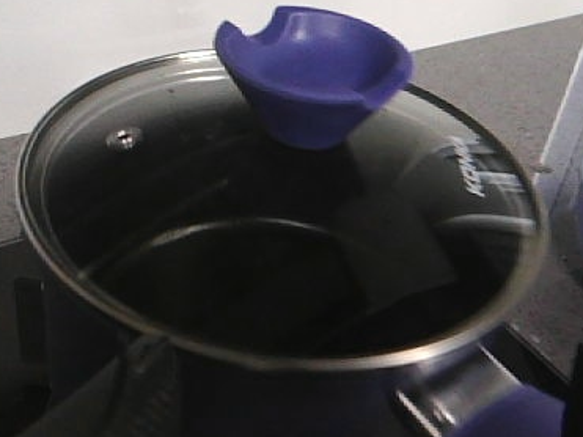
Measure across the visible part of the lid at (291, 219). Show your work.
Physical size ≈ 16.1 cm
Edge pixels: (20, 171), (537, 263)
Size in the image = √((537 − 20)² + (263 − 171)²) = 525 px
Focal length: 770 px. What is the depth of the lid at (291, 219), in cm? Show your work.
Distance = focal length × physical size / size in the image = 770 × 16.1 / 525 = 23.6 cm
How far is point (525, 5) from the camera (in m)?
0.756
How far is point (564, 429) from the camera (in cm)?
11.6
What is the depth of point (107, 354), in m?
0.213
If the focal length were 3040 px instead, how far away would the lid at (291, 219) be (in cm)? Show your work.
Distance = focal length × physical size / size in the image = 3040 × 16.1 / 525 = 93.2 cm
